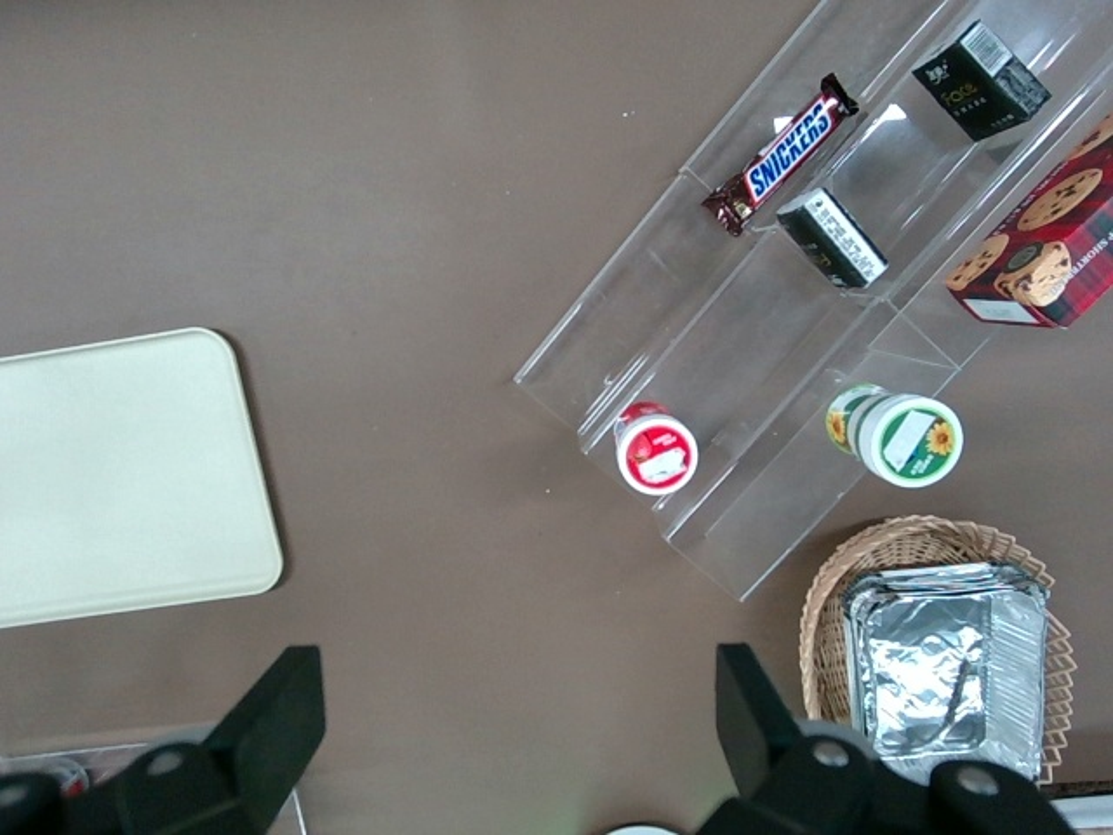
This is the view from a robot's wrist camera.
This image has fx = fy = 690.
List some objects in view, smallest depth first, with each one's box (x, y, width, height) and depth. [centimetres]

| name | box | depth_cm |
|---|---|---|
| white plastic jar | [826, 384, 137, 105] | 38.8 |
| white plastic jar | [614, 402, 85, 94] | 41.3 |
| small black box | [777, 188, 110, 101] | 42.7 |
| chocolate bar | [703, 73, 154, 164] | 50.6 |
| clear plastic tray | [515, 0, 598, 598] | 60.7 |
| round wicker basket | [800, 517, 276, 268] | 62.6 |

